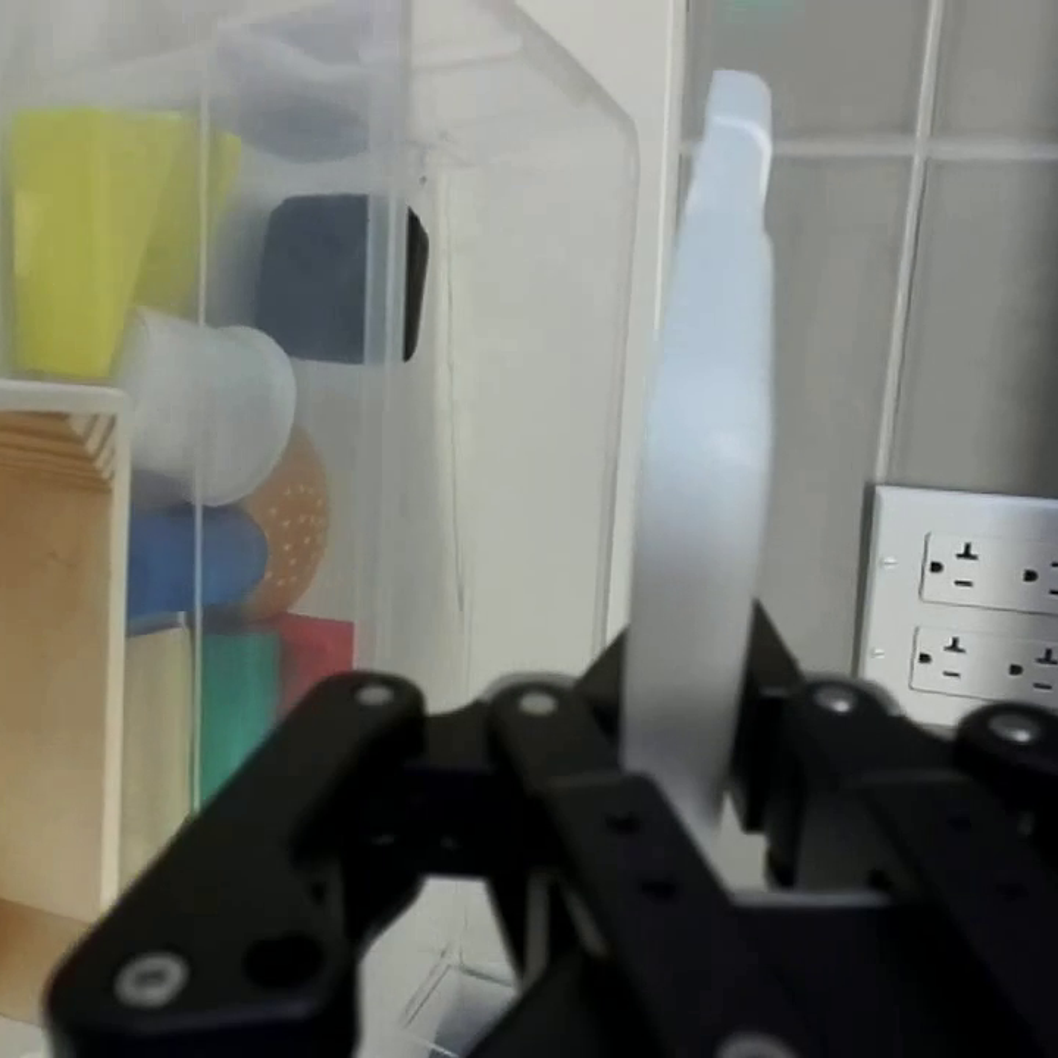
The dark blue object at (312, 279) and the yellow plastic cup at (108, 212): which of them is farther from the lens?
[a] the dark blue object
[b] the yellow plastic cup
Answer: a
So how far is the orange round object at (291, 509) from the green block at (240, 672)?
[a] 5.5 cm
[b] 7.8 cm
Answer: a
